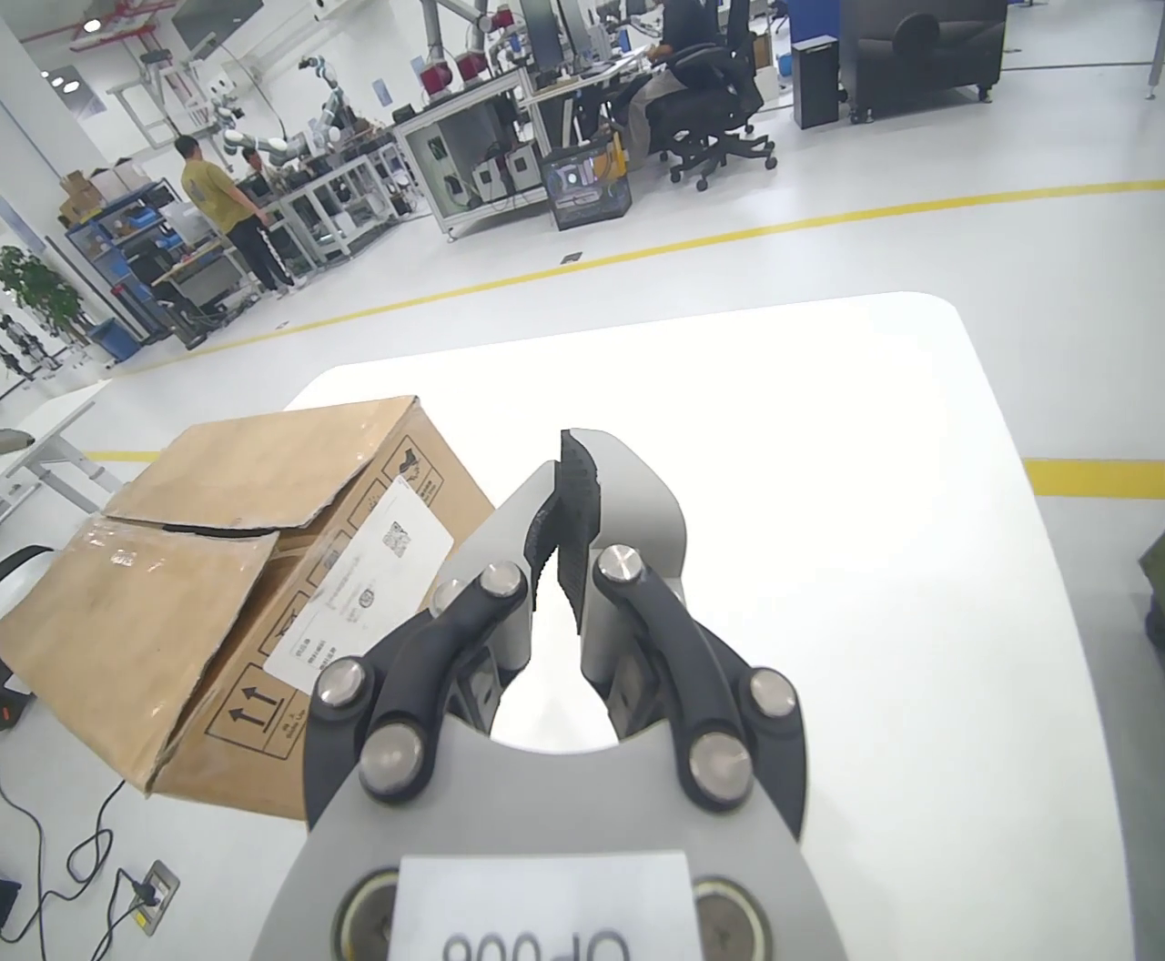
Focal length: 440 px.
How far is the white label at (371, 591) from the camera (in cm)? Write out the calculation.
True size ≈ 12.5 cm
Opposite edges: (300, 689), (430, 511)
Size in the image = √((430 − 300)² + (689 − 511)²) = 220 px
Depth = focal length × true size / size in the image = 440 × 12.5 / 220 = 25.0 cm
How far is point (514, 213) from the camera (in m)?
3.395
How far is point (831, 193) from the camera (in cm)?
195.2
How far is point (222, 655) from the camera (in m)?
0.196
